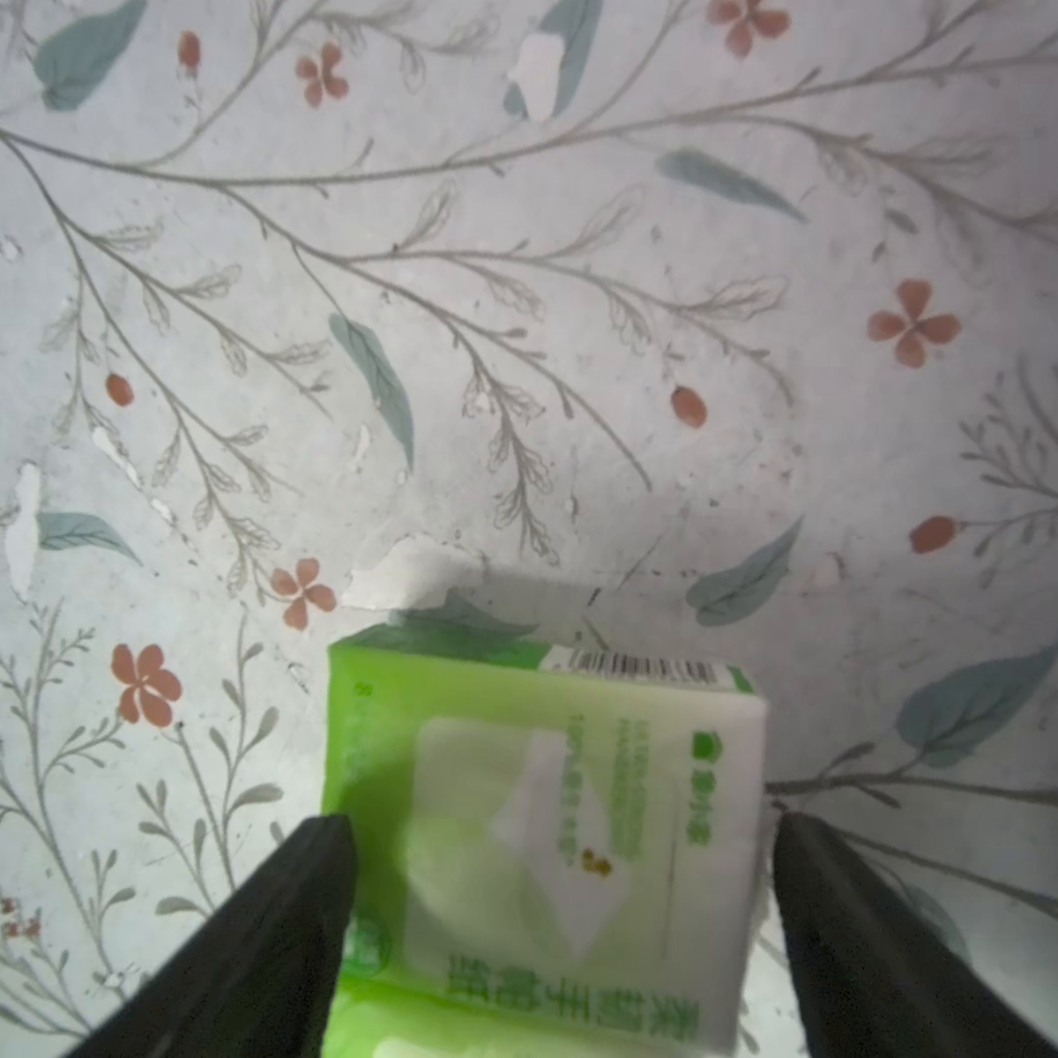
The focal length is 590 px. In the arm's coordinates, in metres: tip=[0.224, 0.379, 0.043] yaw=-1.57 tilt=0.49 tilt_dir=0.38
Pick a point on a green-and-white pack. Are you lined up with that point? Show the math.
Green-and-white pack: at (547, 780)
Spot straight below the gripper: (564, 856)
Gap right in the image: about -0.002 m
Gap up in the image: about 0.013 m
Image right, in the arm's axes = (cos(yaw), sin(yaw)) = (cos(-1.57), sin(-1.57)) = (0.001, -1.000)
Image up, in the arm's axes = (-sin(yaw), cos(yaw)) = (1.000, 0.001)
Move = gap right * image right + gap up * image up = -0.002 * (0.001, -1.000) + 0.013 * (1.000, 0.001) = (0.013, 0.002) m
Target = tip + move = (0.224, 0.379) + (0.013, 0.002) = (0.237, 0.381) m
Length of the move = sqrt(0.013^2 + 0.002^2) = 0.013 m
Lined up (within 0.02 m)? 0.013 < 0.02, so yes
